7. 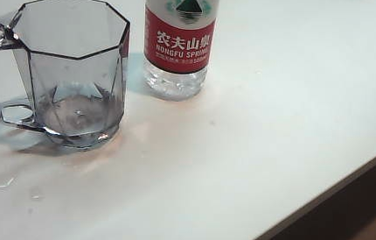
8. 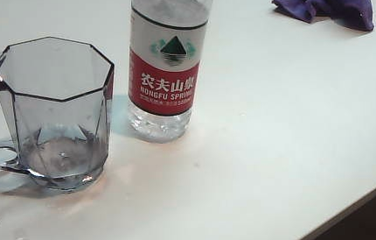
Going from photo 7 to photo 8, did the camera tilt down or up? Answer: Up.
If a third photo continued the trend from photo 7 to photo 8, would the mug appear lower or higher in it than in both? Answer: Lower.
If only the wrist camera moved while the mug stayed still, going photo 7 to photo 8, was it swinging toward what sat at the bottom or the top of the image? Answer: The top.
